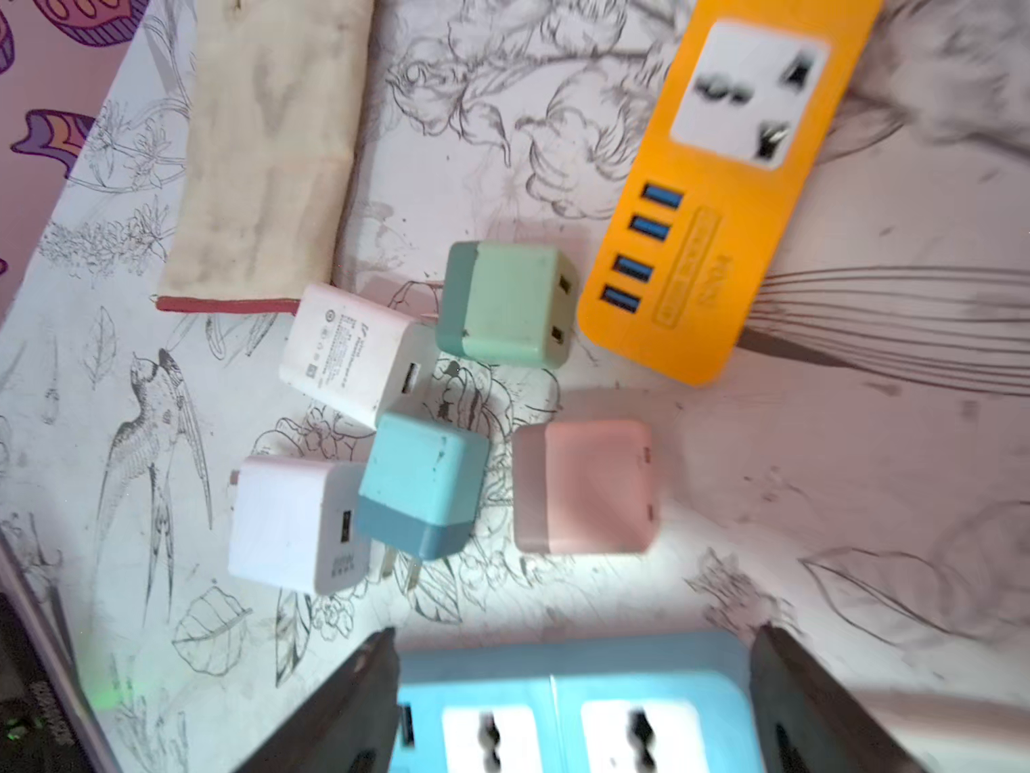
### Camera-wise, the green plug at (509, 302) or the blue power strip at (571, 730), which is closer?
the blue power strip

### Camera-wise, the blue plug at (421, 485) or the counter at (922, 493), which is closer?
the counter

### Please work out how wide the blue plug at (421, 485) is. Roughly is fine.
roughly 5 cm

### What distance is the orange strip at (723, 191) from the camera at? Roughly is fine.
roughly 13 cm

### Could you work out the distance between the green plug at (509, 302) and the orange strip at (723, 191)? Roughly is fine.
roughly 8 cm

